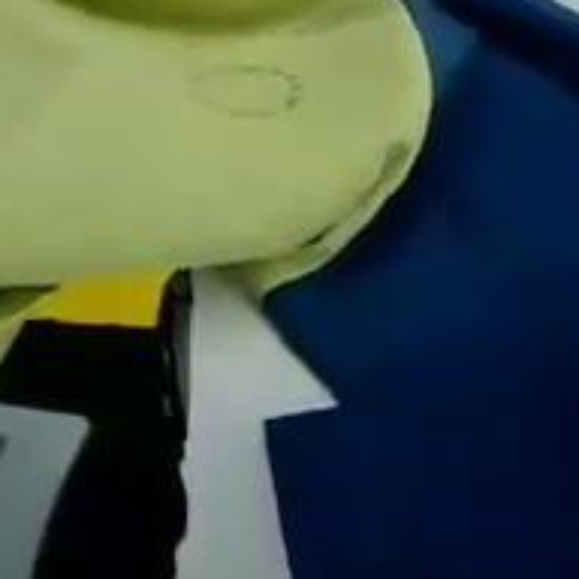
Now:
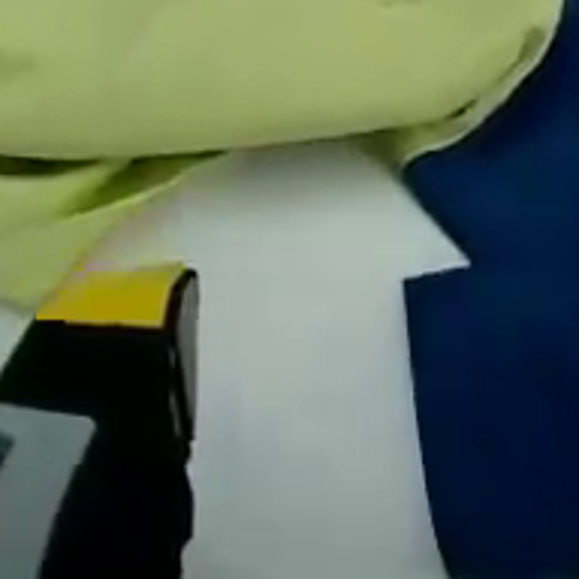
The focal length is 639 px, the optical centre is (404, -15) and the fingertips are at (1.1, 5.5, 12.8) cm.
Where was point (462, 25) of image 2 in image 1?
[322, 139]
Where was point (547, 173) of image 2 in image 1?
[424, 293]
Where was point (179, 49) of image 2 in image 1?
[39, 163]
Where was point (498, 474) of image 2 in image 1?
out of view
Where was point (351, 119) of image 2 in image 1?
[205, 248]
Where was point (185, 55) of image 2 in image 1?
[45, 170]
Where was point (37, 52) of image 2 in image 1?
out of view
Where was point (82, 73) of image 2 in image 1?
out of view
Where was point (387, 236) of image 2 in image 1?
[247, 376]
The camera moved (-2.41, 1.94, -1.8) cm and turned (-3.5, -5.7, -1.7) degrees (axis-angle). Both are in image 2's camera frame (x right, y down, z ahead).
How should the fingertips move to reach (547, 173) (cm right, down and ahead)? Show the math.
In image 1: (424, 293)
Lens distortion: too large to triangulate
Estimated depth ≈ 17.2 cm
Right of the camera ≈ 4.0 cm
Down from the camera ≈ 5.3 cm
From the fingertips = (right, down, depth) - fingertips = (4.0, 5.3, 17.2) - (1.1, 5.5, 12.8) = (2.9, -0.2, 4.4) cm
Between the fingers? no
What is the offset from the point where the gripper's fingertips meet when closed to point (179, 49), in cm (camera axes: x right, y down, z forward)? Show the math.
In image 1: (39, 163)
Lens distortion: too large to triangulate
Estimated depth ≈ 17.7 cm
Right of the camera ≈ -6.5 cm
Down from the camera ≈ 1.9 cm
From the fingertips = (right, down, depth) - fingertips = (-6.5, 1.9, 17.7) - (1.1, 5.5, 12.8) = (-7.6, -3.6, 4.9) cm
Between the fingers? no
